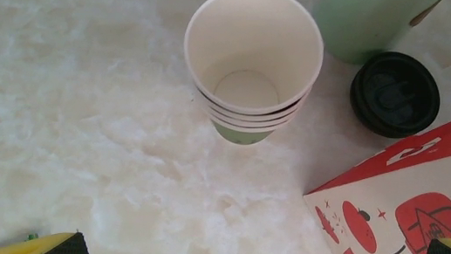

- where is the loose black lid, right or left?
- Right
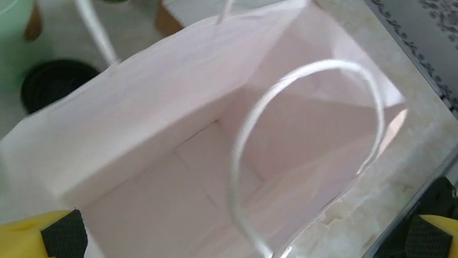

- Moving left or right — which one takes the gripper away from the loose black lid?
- Right
